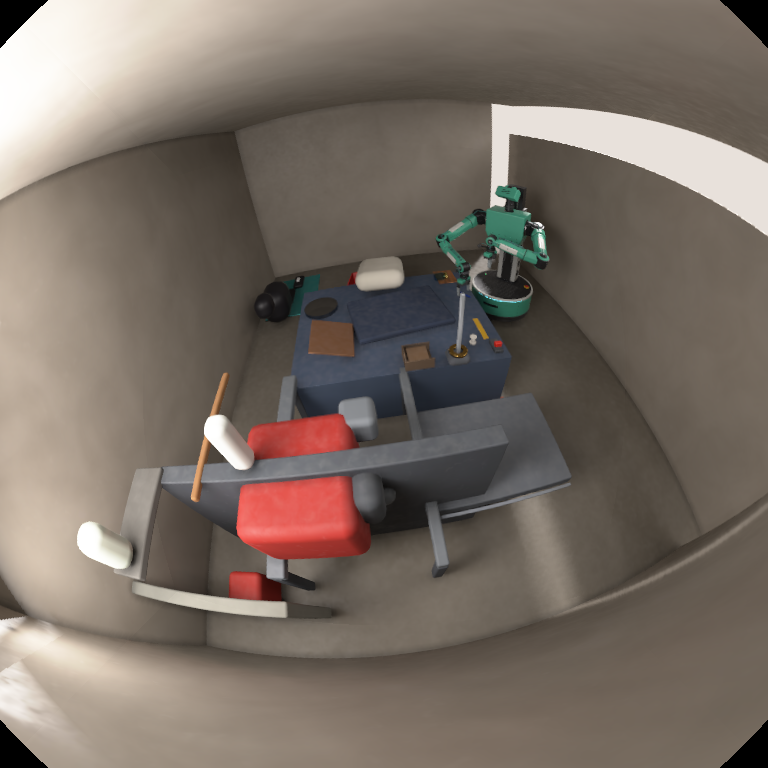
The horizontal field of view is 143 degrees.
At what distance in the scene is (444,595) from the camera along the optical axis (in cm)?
124.5

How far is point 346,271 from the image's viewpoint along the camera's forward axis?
3542 mm

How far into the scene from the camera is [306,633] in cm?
114.6

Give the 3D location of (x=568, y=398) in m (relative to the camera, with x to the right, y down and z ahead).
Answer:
(1.345, 0.106, 1.964)

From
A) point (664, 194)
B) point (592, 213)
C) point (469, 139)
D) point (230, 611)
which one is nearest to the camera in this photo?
point (230, 611)

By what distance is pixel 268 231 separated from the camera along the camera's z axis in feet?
10.564

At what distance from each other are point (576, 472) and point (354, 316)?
5.869ft

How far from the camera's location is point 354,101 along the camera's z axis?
2.073m

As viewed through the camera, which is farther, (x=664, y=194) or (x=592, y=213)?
(x=592, y=213)

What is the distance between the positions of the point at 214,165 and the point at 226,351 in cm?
170.1

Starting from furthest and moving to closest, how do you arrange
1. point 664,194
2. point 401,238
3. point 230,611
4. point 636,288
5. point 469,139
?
point 401,238, point 469,139, point 636,288, point 664,194, point 230,611

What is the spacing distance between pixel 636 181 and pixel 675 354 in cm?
121.4

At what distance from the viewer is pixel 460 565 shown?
4.403 ft

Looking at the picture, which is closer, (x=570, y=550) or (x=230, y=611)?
(x=230, y=611)

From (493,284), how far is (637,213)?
1.438m

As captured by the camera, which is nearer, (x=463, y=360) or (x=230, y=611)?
(x=230, y=611)

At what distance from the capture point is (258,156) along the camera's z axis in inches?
99.45

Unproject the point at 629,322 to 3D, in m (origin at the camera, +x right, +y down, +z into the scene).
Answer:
(1.868, -0.468, 1.785)

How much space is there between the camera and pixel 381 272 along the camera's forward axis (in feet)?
7.220

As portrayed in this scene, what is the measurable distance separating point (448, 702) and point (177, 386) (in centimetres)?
184.5

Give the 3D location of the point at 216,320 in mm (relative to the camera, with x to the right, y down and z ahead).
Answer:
(-1271, -482, 2063)

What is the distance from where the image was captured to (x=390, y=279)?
220.1 centimetres

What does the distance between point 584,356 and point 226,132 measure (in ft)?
13.150
